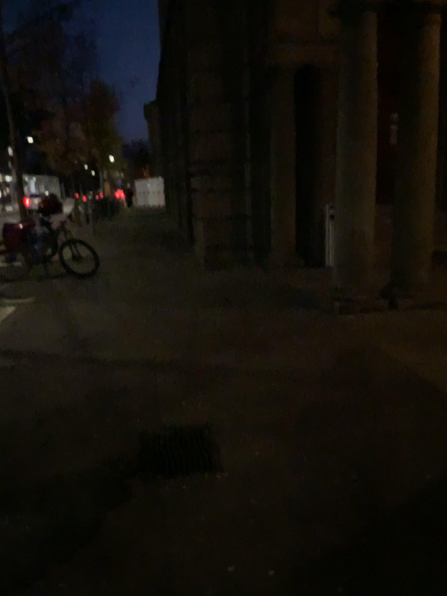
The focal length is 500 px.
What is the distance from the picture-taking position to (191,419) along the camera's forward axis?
10.9 ft

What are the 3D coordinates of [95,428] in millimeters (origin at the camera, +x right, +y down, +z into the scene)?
(-809, 872, 3178)

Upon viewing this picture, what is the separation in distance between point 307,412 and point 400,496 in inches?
38.4

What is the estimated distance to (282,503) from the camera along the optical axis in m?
2.37

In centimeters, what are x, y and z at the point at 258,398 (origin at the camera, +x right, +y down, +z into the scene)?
(25, 76, 354)

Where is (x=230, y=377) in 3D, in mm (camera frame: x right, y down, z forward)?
(62, 672, 3914)

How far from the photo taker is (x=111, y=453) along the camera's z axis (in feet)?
9.48

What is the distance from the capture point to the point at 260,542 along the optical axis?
212 cm

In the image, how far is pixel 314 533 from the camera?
215 centimetres

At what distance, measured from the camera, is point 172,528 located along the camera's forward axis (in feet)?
7.31

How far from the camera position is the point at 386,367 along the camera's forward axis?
388 cm

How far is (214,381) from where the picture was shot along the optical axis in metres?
3.85

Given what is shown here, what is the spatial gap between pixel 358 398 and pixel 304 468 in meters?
0.92

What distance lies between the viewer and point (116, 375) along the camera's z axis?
4.01 m

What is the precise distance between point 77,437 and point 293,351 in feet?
6.69
